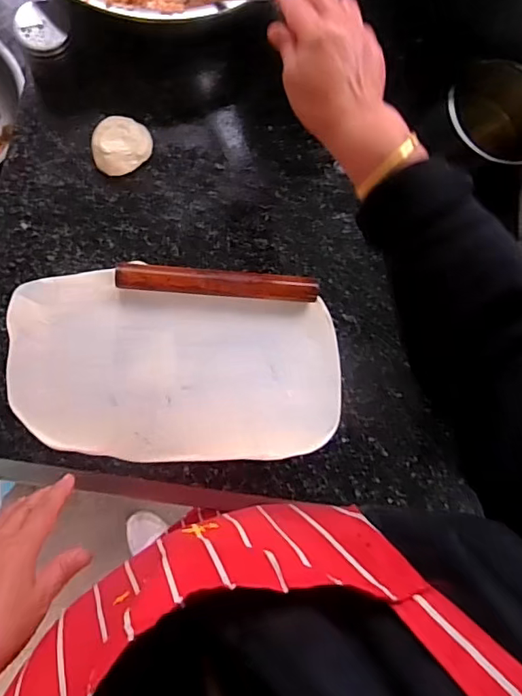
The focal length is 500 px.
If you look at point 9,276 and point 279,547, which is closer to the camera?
point 279,547

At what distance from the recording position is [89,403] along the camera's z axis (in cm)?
55.3

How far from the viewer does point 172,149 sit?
0.58 meters

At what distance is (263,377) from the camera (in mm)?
597

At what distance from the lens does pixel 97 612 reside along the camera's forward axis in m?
0.32

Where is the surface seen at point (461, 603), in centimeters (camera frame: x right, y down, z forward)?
(8.3, 10.5, 23.6)

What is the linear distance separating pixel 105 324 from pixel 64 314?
0.159 feet

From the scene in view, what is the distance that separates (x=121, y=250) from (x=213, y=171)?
5.99 inches

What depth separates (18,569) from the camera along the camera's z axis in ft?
1.20

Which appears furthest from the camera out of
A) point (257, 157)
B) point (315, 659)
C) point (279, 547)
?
point (257, 157)

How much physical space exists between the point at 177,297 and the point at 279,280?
0.393 ft

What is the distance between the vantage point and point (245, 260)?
598 millimetres

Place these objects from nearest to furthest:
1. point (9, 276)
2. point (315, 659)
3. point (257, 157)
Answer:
point (315, 659)
point (9, 276)
point (257, 157)

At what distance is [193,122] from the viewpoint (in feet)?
1.94

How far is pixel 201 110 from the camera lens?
1.975 feet

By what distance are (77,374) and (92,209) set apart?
0.639 ft

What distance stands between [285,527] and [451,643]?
0.410 feet

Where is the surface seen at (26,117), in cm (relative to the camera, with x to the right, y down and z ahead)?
(-28.9, -28.5, 55.5)

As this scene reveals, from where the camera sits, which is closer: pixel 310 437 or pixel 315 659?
pixel 315 659

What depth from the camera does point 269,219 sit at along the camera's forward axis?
0.61 metres

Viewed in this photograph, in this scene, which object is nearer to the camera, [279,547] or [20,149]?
[279,547]

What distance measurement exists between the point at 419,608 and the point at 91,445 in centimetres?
40.3

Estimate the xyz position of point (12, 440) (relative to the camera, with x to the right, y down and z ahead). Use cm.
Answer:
(-27.0, 9.6, 53.1)
